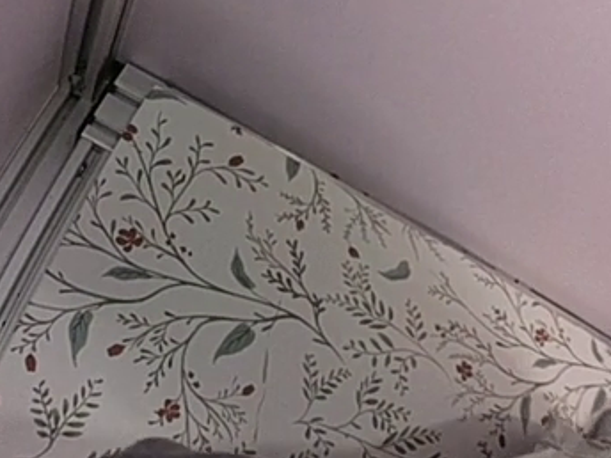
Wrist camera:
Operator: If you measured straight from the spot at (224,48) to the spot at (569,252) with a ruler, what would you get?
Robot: About 0.302 m, straight-line.
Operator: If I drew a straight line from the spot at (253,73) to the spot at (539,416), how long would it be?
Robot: Looks like 0.348 m.
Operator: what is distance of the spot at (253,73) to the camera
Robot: Its depth is about 0.383 m.
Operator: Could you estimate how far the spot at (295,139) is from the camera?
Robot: The camera is 0.431 m from the spot at (295,139).
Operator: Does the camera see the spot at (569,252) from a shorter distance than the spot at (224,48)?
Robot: no
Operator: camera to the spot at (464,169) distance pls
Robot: Its depth is about 0.403 m.
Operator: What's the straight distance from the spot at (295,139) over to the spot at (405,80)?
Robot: About 0.108 m apart.
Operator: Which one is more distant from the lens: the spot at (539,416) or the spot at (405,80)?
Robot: The spot at (539,416) is further away.
